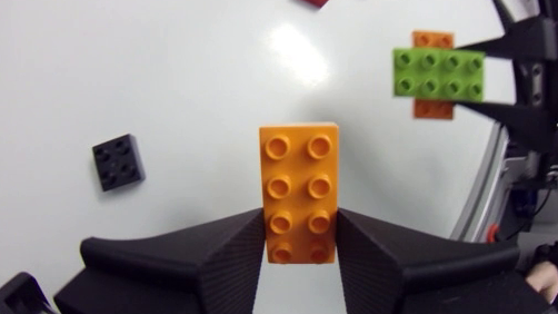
1. Estimate, in the real 3D scene, the distance from the long orange brick at (300, 188) to pixel (462, 196).
About 325 millimeters.
2. So how far away from us is the table at (177, 66) in this picture?
It's 177 millimeters away.
3. Distance of the long orange brick at (300, 188) from the lens?
Its depth is about 102 millimeters.
4. What's the depth of pixel (462, 196) in this frame?
That's 294 millimeters.
5. Estimate the distance from the camera to pixel (404, 23).
Around 266 millimeters.
6. Which of the two, pixel (401, 198) or pixel (108, 134), is further from the camera?
The more distant is pixel (401, 198).
7. depth from camera for pixel (255, 49)
Around 199 millimeters.
8. is pixel (369, 175) closer than 300 millimeters to the camera
Yes
